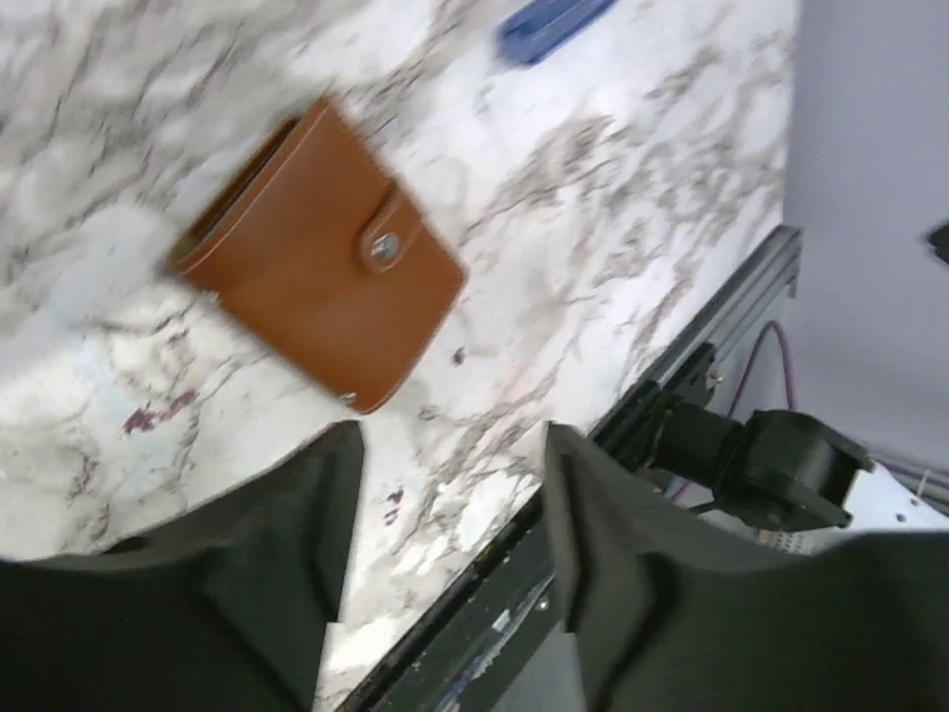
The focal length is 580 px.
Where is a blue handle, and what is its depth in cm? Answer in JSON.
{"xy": [539, 28], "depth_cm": 26.4}
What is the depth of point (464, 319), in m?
0.300
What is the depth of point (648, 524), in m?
0.083
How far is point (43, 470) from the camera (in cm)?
17.9
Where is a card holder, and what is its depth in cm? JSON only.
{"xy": [315, 248], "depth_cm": 20.8}
